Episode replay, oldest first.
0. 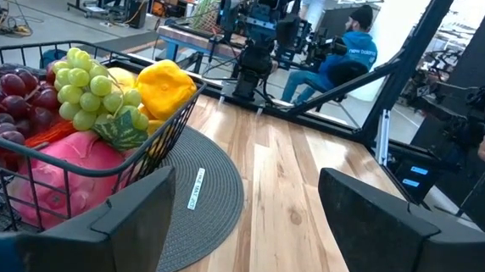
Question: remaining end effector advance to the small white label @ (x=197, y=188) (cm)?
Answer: 24.5

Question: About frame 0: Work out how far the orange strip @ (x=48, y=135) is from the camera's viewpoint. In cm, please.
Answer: 26.6

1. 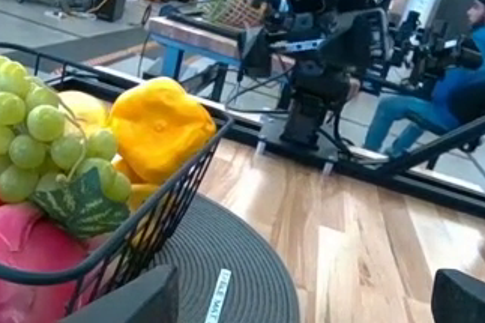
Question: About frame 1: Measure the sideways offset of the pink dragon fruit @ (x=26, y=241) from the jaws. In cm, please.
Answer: left by 13.7

